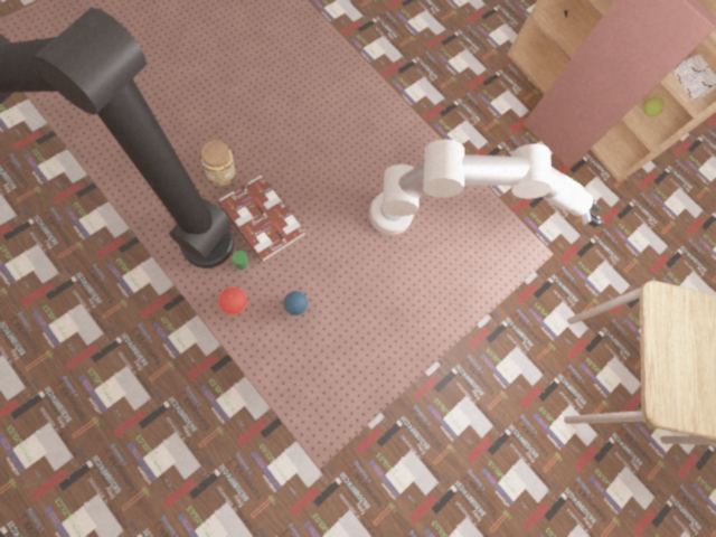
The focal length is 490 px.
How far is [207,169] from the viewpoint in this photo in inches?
45.52

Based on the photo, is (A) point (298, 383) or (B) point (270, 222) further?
(B) point (270, 222)

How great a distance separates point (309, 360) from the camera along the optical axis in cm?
111.4

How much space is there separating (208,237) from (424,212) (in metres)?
0.550

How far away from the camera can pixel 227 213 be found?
117.9 centimetres

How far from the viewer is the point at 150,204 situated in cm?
118.6

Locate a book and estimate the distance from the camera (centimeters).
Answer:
(262, 218), 118.5 centimeters

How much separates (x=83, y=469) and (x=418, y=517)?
109.3 cm

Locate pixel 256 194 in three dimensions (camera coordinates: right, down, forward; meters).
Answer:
(-0.249, -0.183, 1.204)

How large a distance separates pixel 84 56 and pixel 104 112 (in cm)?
9.5

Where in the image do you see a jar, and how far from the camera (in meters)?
[217, 162], 1.133 meters

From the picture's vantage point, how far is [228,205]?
1.185m

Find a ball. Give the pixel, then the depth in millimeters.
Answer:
(295, 303), 1096 millimeters

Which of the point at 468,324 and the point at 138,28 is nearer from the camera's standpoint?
the point at 468,324

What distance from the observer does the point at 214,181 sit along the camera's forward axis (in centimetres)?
120.4

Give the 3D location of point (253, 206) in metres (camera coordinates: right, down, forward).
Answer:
(-0.255, -0.151, 1.192)

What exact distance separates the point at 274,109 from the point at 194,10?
0.392 m

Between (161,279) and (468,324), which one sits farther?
(161,279)

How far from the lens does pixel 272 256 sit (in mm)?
1183

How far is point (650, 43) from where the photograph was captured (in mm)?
1577
